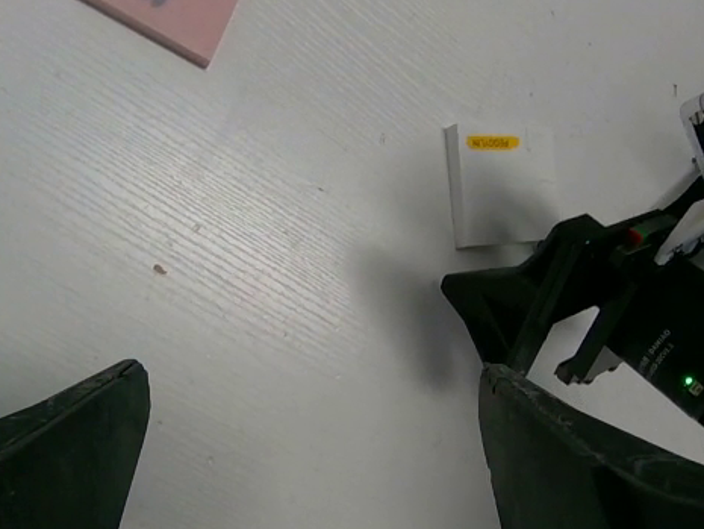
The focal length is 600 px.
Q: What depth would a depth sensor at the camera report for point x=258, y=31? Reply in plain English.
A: That's 337 millimetres.
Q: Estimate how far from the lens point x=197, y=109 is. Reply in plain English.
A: The depth is 320 millimetres.
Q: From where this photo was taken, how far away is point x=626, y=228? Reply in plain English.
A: Depth: 263 millimetres.
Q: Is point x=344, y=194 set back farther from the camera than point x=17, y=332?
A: yes
